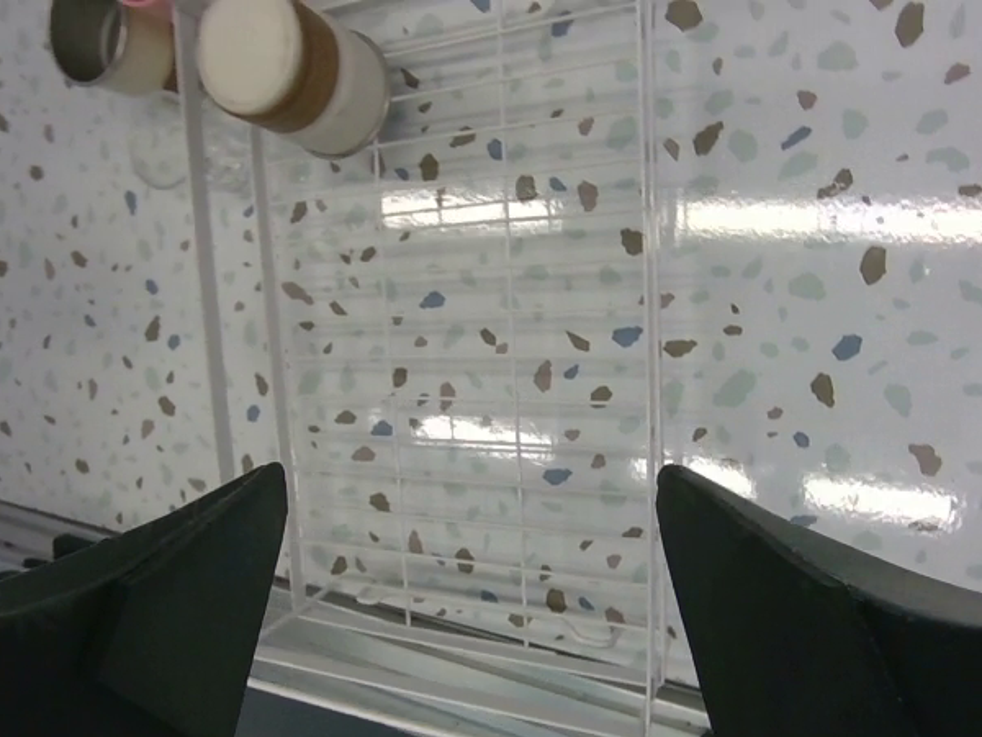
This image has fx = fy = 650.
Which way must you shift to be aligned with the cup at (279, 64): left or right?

left

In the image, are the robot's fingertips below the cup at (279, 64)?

yes

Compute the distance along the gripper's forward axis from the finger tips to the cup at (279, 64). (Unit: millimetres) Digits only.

250

